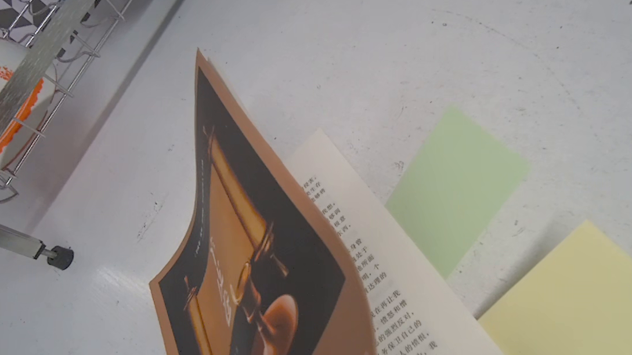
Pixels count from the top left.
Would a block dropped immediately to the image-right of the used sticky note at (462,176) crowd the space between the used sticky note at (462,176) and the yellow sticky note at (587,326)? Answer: Yes
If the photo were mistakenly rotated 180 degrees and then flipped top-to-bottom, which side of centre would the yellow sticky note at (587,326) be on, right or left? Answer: Left
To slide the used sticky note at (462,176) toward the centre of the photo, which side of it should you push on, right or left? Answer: Right
